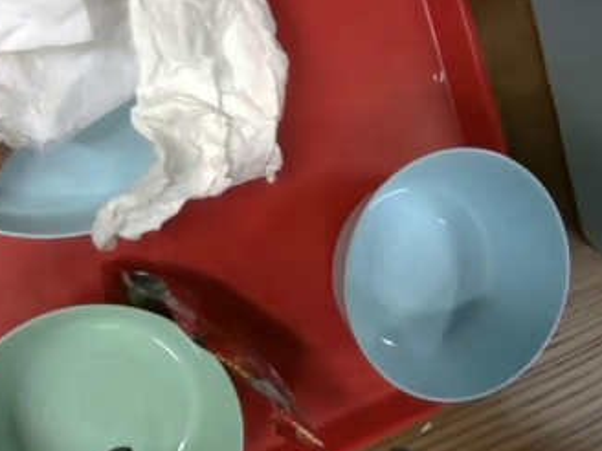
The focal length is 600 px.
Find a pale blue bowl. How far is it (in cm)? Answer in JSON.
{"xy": [452, 255], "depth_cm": 32.4}
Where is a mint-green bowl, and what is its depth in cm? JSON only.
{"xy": [96, 380], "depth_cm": 28.3}
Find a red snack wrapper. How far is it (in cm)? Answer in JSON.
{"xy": [138, 286], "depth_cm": 26.4}
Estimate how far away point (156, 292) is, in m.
0.260
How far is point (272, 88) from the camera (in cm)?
24.8
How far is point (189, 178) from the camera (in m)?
0.245
